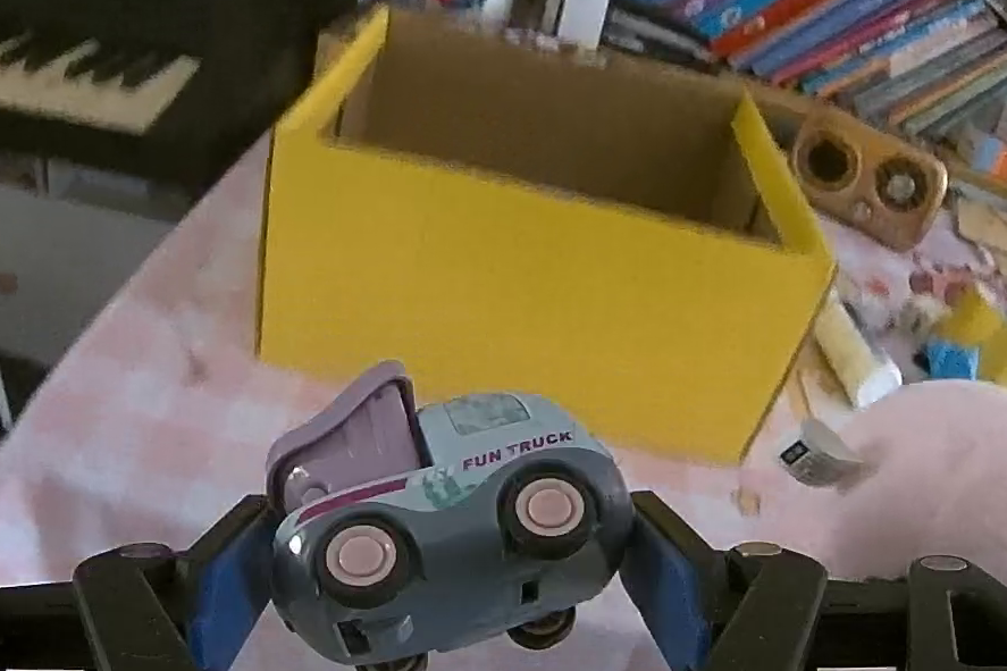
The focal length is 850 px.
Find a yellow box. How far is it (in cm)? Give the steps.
Location: (586, 232)
Edges: (270, 173), (826, 293)
Span in the image = √((826 − 270)² + (293 − 173)²) = 569 px
True span ≈ 23.0 cm
Depth = focal length × true span / span in the image = 850 × 23.0 / 569 = 34.4 cm
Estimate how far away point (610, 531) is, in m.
0.121
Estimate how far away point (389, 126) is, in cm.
52.1
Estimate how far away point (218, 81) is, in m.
0.602
